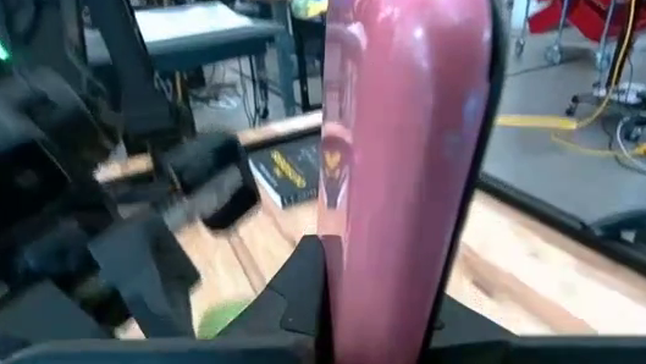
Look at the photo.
Question: Which is further into the scene, pixel [299, 50] or the phone seen at [403, 150]?
Answer: pixel [299, 50]

Question: Which is further into the scene, pixel [246, 176] or pixel [42, 188]?
Answer: pixel [246, 176]

Question: Which is further into the scene, pixel [87, 172] or pixel [503, 150]?
Answer: pixel [503, 150]

Question: Which is further into the scene, pixel [390, 171] or pixel [590, 242]?
Answer: pixel [590, 242]

Question: What's the as-the-crow-flies distance from pixel [503, 150] to the phone seen at [403, 150]?
Answer: That's roughly 109.4 in.

